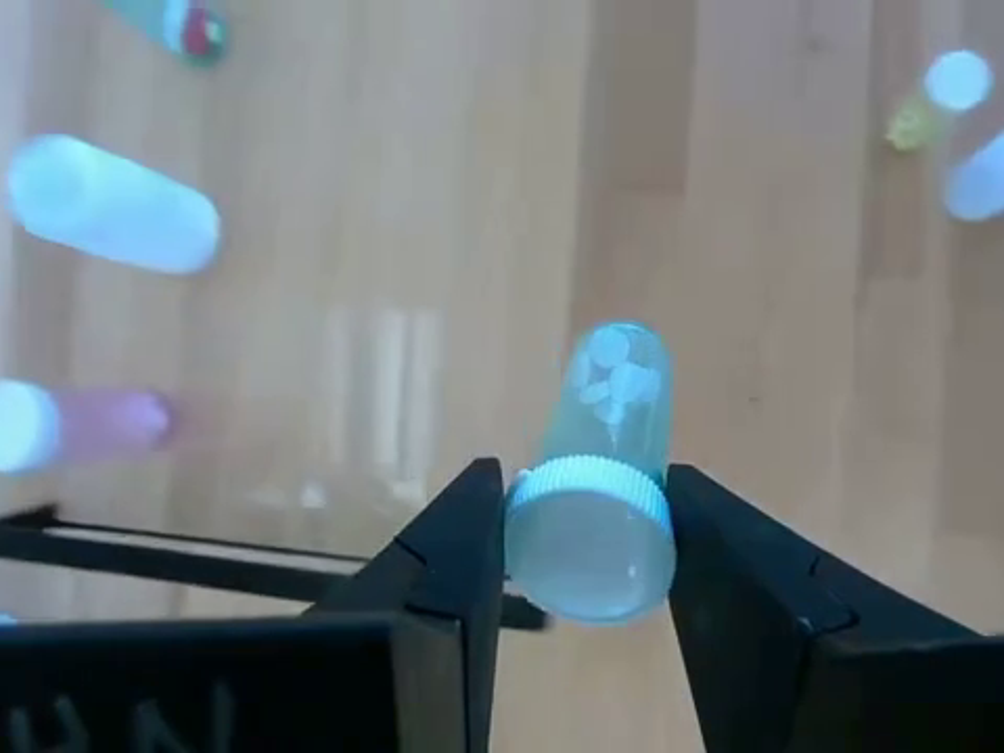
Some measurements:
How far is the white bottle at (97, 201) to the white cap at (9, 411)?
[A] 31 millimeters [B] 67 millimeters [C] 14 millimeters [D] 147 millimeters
[B]
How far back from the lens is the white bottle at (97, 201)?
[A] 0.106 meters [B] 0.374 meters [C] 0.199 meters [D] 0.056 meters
[C]
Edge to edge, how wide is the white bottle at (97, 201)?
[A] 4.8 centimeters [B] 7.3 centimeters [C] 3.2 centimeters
[C]
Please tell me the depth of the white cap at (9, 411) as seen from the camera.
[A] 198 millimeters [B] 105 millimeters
[A]
